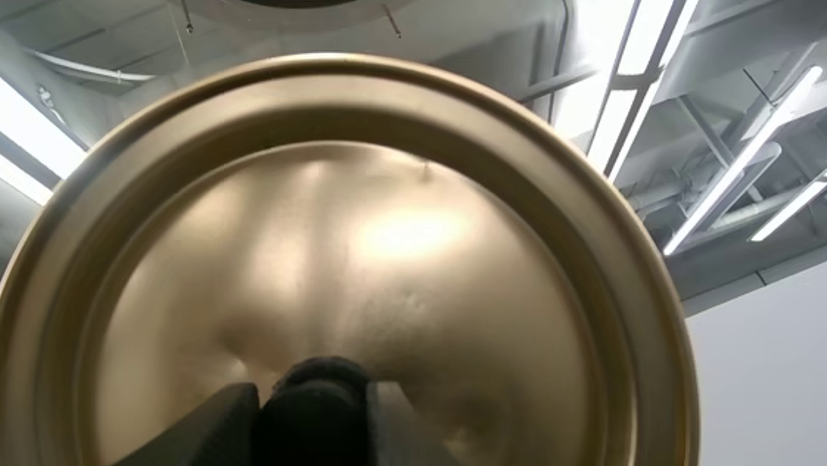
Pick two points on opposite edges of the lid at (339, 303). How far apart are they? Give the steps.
Physical span ≈ 16.8 cm
Endpoints: (12, 264), (686, 346)
Span in the image = sqrt((686 - 12)^2 + (346 - 264)^2) = 679 px
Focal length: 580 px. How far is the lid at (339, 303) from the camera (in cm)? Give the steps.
Depth = focal length * physical span / span in the image = 580 * 16.8 / 679 = 14.4 cm
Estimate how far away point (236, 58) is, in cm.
195.9
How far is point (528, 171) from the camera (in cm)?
14.5
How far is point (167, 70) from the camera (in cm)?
211.0
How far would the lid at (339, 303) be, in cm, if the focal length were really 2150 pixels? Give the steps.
Depth = focal length * physical span / span in the image = 2150 * 16.8 / 679 = 53.2 cm
